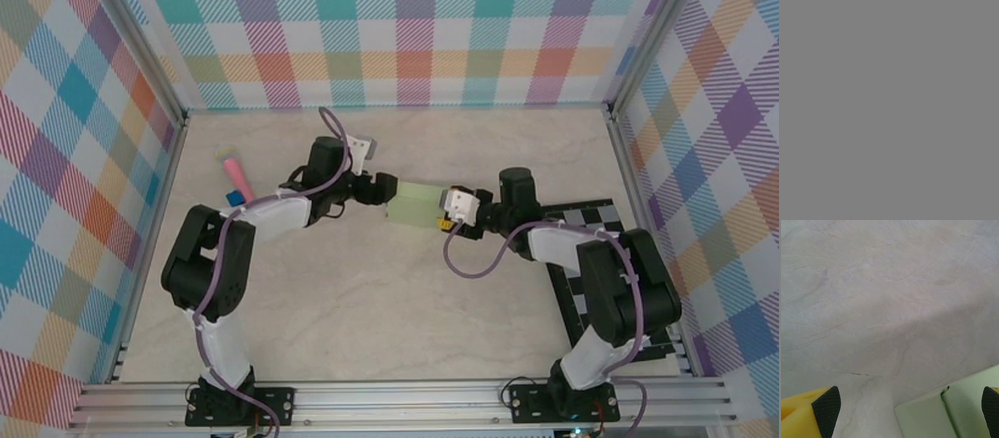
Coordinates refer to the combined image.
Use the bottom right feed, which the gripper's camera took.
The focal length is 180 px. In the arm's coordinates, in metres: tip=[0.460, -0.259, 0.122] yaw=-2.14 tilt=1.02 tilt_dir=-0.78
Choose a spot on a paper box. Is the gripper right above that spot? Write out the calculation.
Paper box: pixel (966, 401)
Going straight down, the gripper lands at: (877, 414)
Gap right in the picture ≈ 0.031 m
Gap up in the picture ≈ -0.003 m
Picture right, in the arm's axes = (cos(yaw), sin(yaw)) = (cos(-2.14), sin(-2.14)) = (-0.539, -0.842)
Picture up, in the arm's axes = (-sin(yaw), cos(yaw)) = (0.842, -0.539)
Move = gap right * picture right + gap up * picture up = 0.031 * (-0.539, -0.842) + (-0.003) * (0.842, -0.539) = (-0.019, -0.024) m
Goal = tip + move = (0.460, -0.259) + (-0.019, -0.024) = (0.441, -0.283) m
Length of the move = sqrt((-0.019)^2 + (-0.024)^2) = 0.031 m
Lined up (within 0.02 m)? 0.031 >= 0.02, so no
